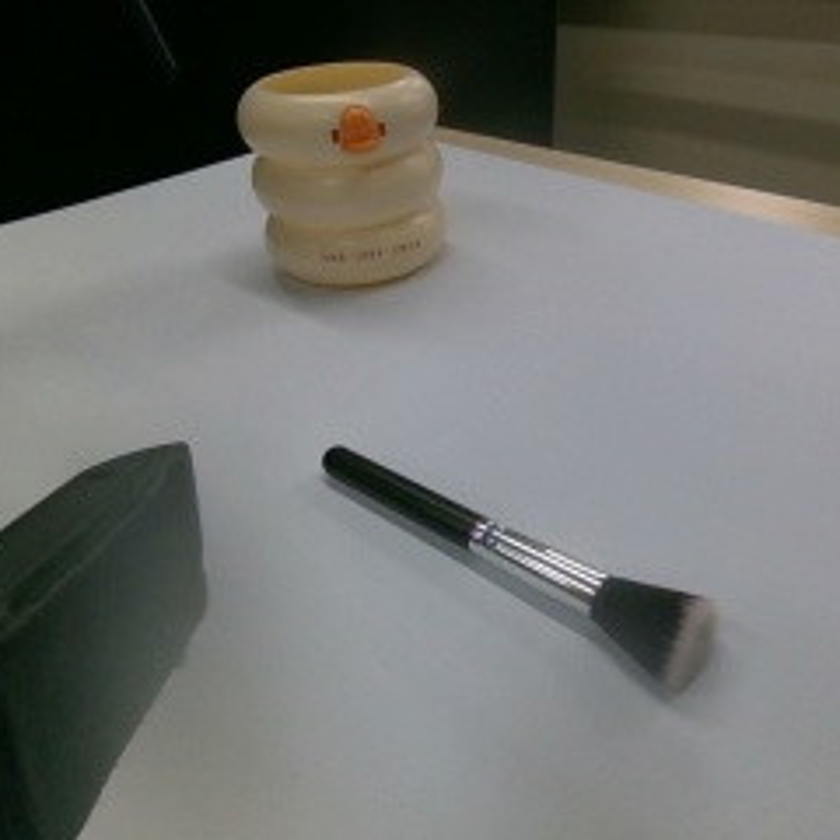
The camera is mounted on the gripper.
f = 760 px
Question: How much is the width of the cream ribbed cup @ (344, 173), in metres?
Answer: 0.100 m

Question: How far are the black makeup brush @ (526, 565) and the cream ribbed cup @ (344, 173) from each other, in metres?
Answer: 0.234 m

Question: Depth estimate for the cream ribbed cup @ (344, 173), please. In metres, please.
Answer: 0.370 m

Question: Please tell me the depth of the black makeup brush @ (526, 565) as seen from the camera. In metres, please.
Answer: 0.224 m

